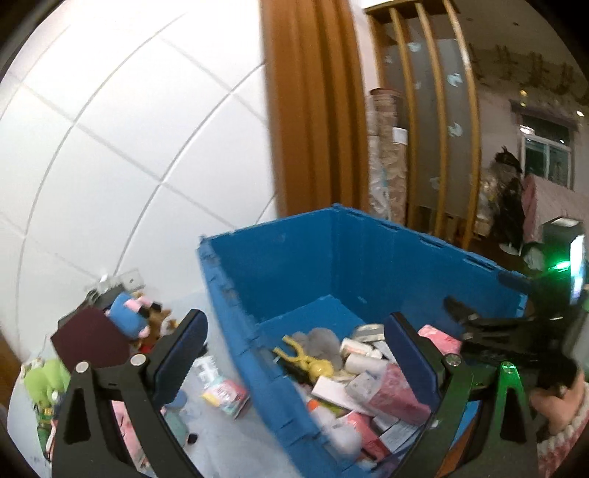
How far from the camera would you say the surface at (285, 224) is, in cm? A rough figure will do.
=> I'd estimate 60 centimeters.
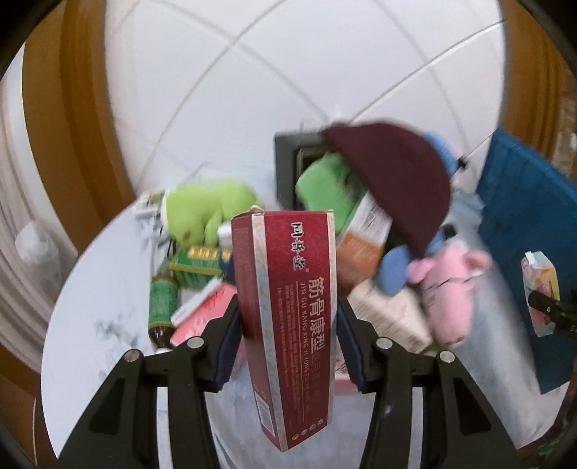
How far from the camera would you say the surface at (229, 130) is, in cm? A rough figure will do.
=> I'd estimate 60 centimeters.
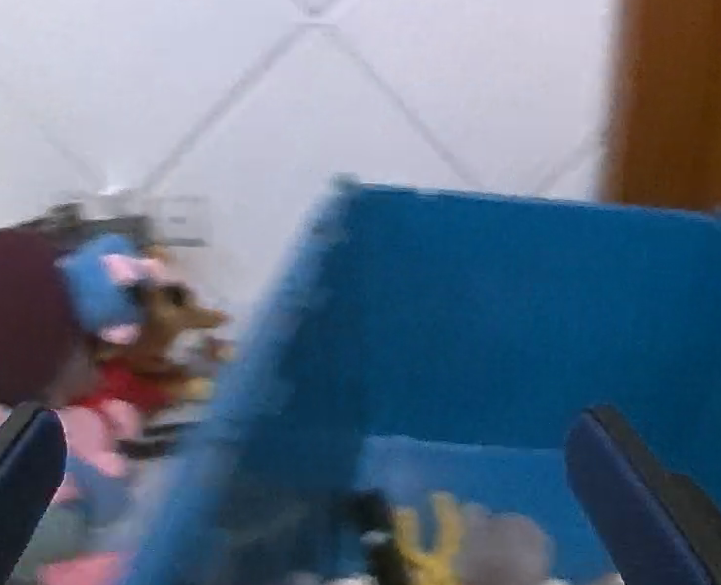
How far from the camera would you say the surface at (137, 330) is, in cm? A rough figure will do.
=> I'd estimate 63 centimeters.
